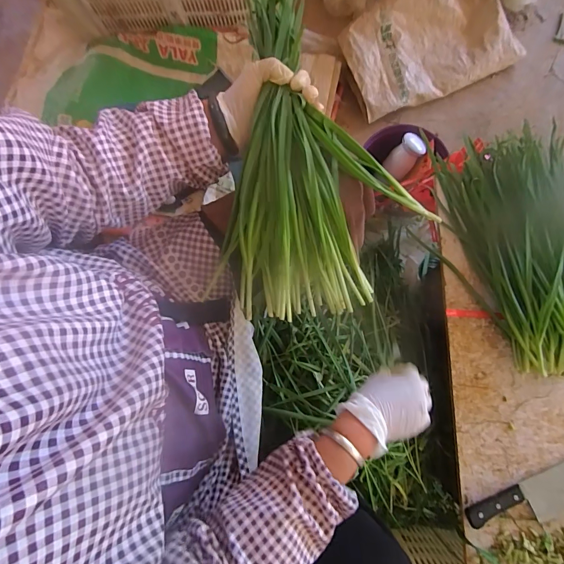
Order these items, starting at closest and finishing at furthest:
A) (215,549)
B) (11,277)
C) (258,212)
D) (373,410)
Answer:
(11,277) < (215,549) < (373,410) < (258,212)

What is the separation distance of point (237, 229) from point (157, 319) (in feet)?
0.563

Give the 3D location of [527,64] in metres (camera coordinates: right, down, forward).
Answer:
(0.746, -0.655, 1.031)

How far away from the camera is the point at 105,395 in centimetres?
26.1

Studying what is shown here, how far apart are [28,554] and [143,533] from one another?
9.4 cm

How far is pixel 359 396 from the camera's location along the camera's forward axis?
0.403 metres

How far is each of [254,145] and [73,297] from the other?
272mm

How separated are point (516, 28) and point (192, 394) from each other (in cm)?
138.4

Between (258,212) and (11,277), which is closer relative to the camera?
(11,277)

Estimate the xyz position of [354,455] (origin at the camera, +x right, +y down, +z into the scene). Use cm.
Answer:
(8.0, 19.1, 37.0)

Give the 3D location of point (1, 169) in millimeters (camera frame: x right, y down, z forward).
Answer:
(-189, -75, 258)

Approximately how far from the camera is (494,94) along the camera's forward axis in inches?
40.22

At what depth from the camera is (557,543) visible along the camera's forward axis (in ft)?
1.615

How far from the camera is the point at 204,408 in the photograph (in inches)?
15.33

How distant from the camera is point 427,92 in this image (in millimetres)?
1008

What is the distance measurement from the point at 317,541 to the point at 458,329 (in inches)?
15.89

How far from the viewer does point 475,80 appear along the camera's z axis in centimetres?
101.7

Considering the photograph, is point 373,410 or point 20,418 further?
point 373,410

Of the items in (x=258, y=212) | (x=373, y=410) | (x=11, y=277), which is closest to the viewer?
(x=11, y=277)

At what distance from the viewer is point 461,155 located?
0.695 m

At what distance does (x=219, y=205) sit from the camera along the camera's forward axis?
0.485m

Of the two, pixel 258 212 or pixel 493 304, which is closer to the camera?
pixel 258 212

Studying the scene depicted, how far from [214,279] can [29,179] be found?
9.16 inches
